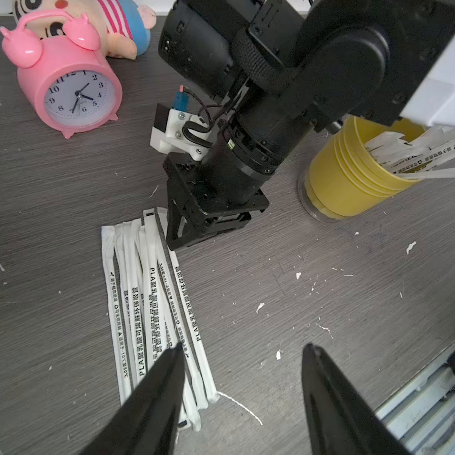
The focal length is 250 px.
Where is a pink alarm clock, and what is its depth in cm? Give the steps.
Location: (66, 76)
Endpoints: (22, 89), (100, 53)
Size in pixels = sqrt((100 - 22)^2 + (89 - 53)^2) = 86 px
Physical size ≈ 9.3 cm
Distance = focal length * physical size / size in pixels = 250 * 9.3 / 86 = 27.0 cm
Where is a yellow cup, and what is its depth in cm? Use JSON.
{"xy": [344, 184], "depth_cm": 32.9}
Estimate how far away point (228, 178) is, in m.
0.21
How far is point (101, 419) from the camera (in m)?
0.26
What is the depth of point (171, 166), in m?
0.22
